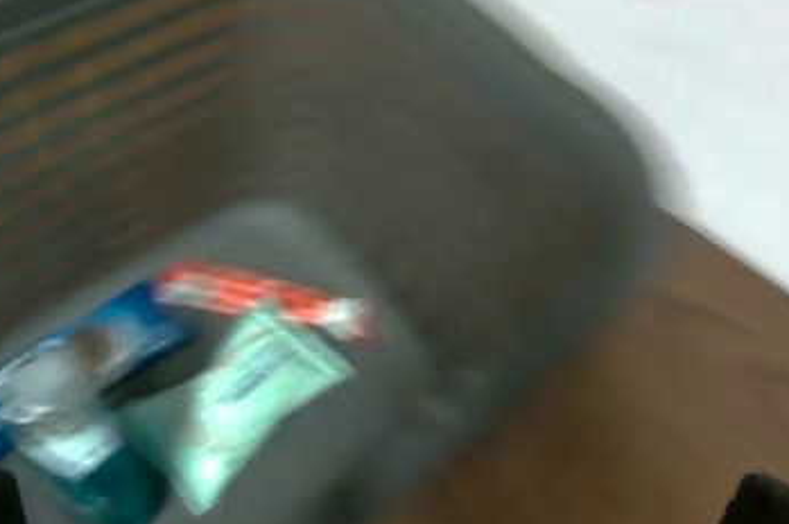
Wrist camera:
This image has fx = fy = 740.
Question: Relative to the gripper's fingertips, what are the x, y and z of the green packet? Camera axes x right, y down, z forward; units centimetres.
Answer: (-10.3, 7.2, 35.8)

